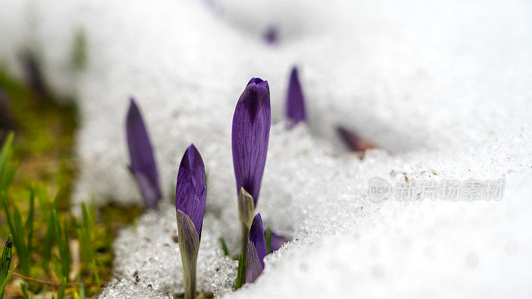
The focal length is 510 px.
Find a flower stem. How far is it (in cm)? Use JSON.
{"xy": [244, 229], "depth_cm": 16.5}
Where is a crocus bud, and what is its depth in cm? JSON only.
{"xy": [190, 216], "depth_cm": 14.8}
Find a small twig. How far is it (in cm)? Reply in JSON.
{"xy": [20, 275], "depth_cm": 16.6}
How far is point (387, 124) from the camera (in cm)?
21.5
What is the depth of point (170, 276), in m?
0.175
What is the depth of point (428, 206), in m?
0.143
